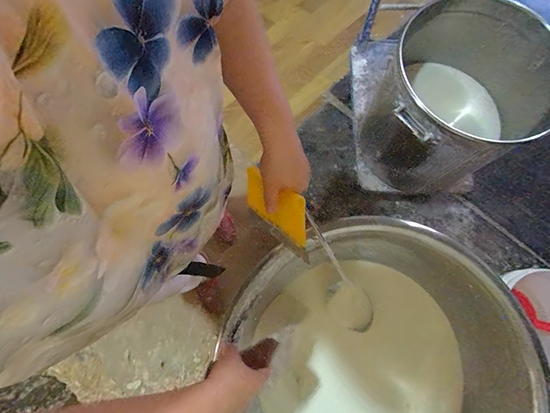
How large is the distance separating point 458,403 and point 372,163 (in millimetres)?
785

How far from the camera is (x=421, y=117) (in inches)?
31.20

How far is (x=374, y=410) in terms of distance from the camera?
2.133 ft

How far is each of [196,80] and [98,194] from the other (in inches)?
5.07

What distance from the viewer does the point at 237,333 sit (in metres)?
0.558

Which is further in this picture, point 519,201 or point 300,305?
point 519,201

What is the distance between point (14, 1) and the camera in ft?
0.460

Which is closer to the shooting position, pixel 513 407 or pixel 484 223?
pixel 513 407

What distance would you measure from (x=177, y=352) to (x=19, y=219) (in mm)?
1219

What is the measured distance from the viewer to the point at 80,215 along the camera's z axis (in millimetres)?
206

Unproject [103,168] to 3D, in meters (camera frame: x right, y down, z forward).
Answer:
(-0.114, -0.025, 0.211)

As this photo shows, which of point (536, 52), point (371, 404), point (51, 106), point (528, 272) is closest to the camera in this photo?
point (51, 106)

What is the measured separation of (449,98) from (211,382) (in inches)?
43.70

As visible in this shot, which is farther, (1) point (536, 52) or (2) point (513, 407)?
(1) point (536, 52)

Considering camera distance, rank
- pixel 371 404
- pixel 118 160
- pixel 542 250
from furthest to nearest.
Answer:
1. pixel 542 250
2. pixel 371 404
3. pixel 118 160

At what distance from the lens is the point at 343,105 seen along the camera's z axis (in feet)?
4.612

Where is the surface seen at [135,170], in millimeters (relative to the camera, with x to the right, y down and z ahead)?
(-101, -26, 230)

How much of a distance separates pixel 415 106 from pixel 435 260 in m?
0.394

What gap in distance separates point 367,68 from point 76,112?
1.333 metres

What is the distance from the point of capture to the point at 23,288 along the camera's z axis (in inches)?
7.59

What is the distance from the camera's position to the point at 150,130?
223 mm

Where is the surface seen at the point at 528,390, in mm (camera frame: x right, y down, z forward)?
(427, 309, 533)

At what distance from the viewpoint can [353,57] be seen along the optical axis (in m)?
1.329
